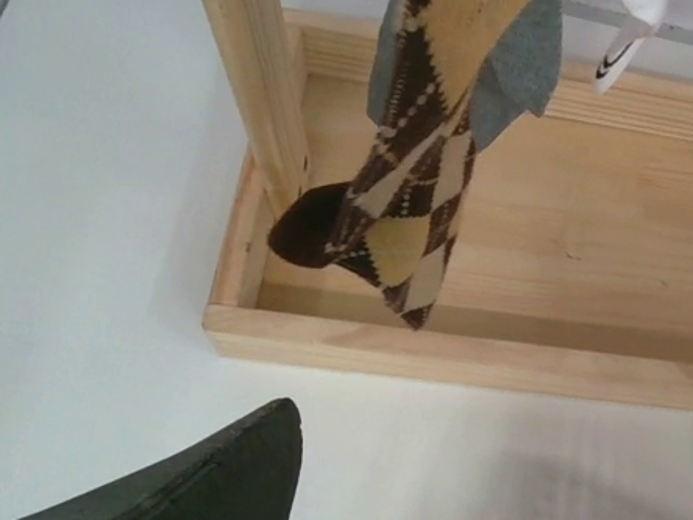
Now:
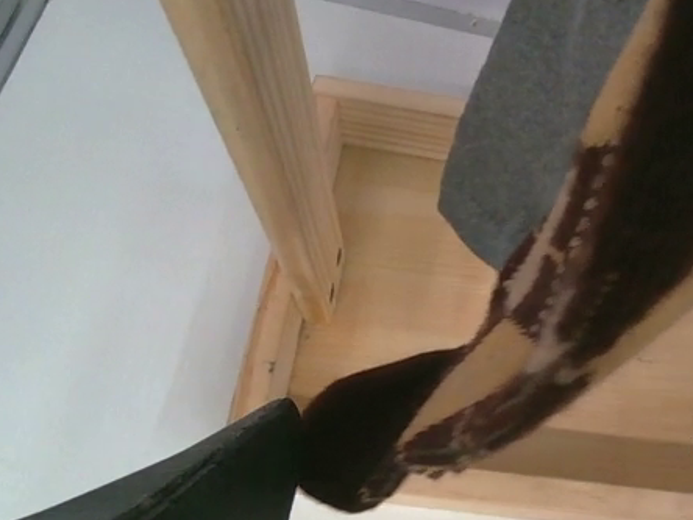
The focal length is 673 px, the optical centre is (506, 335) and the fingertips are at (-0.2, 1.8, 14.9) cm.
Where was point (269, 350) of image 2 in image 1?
[245, 233]
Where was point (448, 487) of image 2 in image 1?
[403, 345]
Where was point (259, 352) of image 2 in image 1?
[237, 235]
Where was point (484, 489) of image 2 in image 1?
[433, 346]
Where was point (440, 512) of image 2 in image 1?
[397, 379]
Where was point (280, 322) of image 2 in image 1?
[254, 213]
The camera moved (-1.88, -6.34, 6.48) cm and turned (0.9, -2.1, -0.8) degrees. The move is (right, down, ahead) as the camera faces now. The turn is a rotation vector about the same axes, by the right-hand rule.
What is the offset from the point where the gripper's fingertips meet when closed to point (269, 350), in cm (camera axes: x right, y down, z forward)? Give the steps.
Match in image 1: (245, 233)
Lens distortion: small
With the camera's turn undone = (245, 233) rotated by (-0.9, 2.1, 0.8) degrees = (275, 242)
Parallax in y = 242 - 350 = -108 px
Pixels from centre = 242 - 335 = -93 px
Depth = (focal length · move down - pixels from centre · move ahead) / parallax = (673 · (-6.34) - (-93) · 6.48) / (-108) = (-4266.82 - (-602.64)) / (-108) = -3664.18 / (-108) = 33.9 cm
Right of the camera = (x - centre x) · depth / focal length = (269 - 506) · 33.9 / 673 = -11.9 cm
Down from the camera = (y - centre y) · depth / focal length = (350 - 335) · 33.9 / 673 = 0.8 cm
Offset = (right, down, depth) - fingertips = (-11.9, 0.8, 33.9) - (-0.2, 1.8, 14.9) = (-11.7, -1.0, 19.0) cm
Would the fingertips close on that exact spot? no
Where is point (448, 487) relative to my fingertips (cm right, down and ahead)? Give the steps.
Match in image 1: (403, 345)
Lens distortion: small
With the camera's turn undone = (403, 345) rotated by (-0.9, 2.1, 0.8) degrees = (428, 354)
Parallax in y = 354 - 487 = -133 px
Pixels from centre = 354 - 335 = 19 px
Depth = (focal length · move down - pixels from centre · move ahead) / parallax = (673 · (-6.34) - 19 · 6.48) / (-133) = (-4266.82 - 123.12) / (-133) = -4389.94 / (-133) = 33.0 cm
Right of the camera = (x - centre x) · depth / focal length = (448 - 506) · 33.0 / 673 = -2.8 cm
Down from the camera = (y - centre y) · depth / focal length = (487 - 335) · 33.0 / 673 = 7.5 cm
Offset = (right, down, depth) - fingertips = (-2.8, 7.5, 33.0) - (-0.2, 1.8, 14.9) = (-2.6, 5.7, 18.1) cm
Would the fingertips close on that exact spot? no
